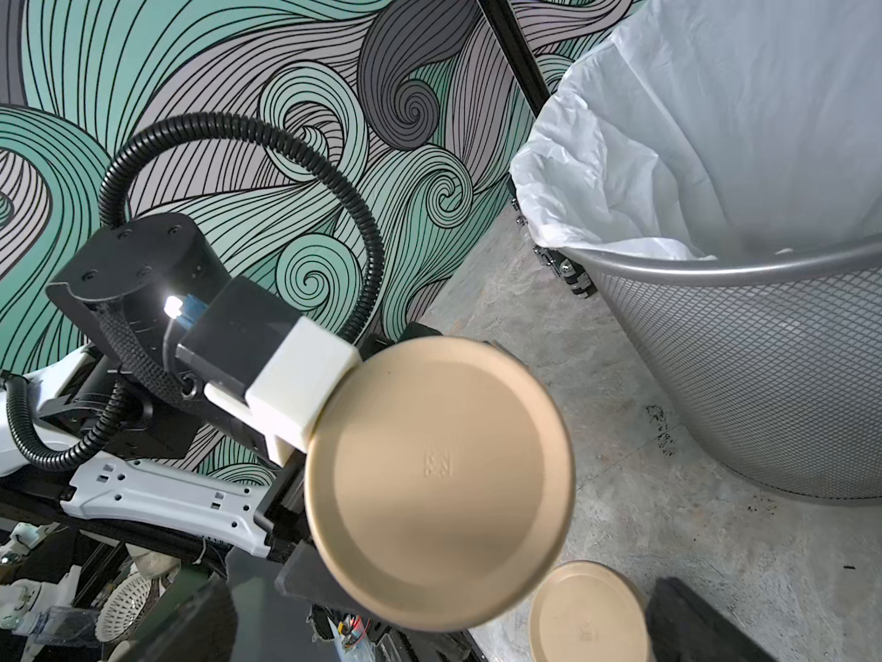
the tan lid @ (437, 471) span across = 8cm.
